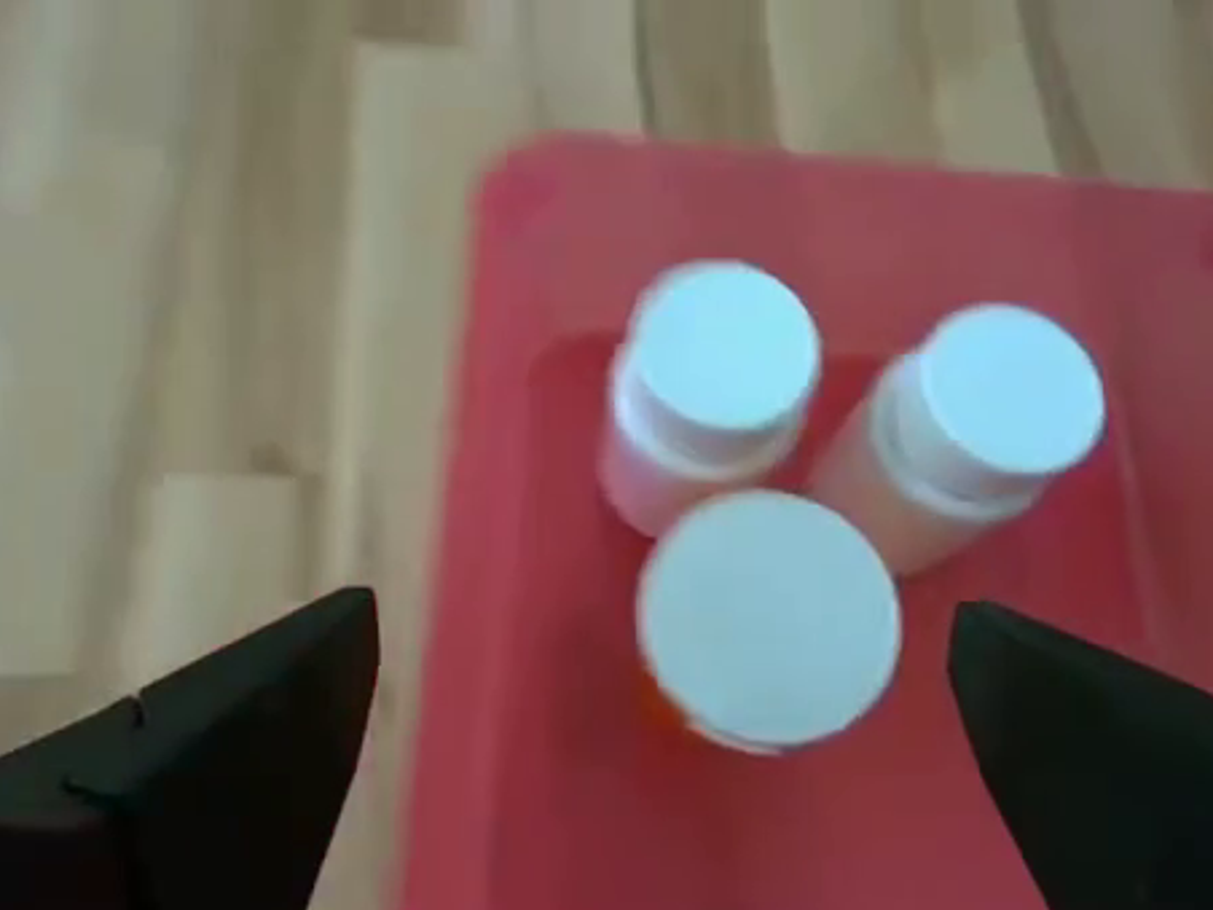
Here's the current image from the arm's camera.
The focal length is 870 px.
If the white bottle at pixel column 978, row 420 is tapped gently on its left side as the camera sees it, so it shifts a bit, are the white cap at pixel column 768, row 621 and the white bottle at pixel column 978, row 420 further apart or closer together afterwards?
Further apart
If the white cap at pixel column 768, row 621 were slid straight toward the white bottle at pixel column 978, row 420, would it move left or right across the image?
Right
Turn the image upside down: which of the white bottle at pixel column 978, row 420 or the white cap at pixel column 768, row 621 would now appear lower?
The white bottle
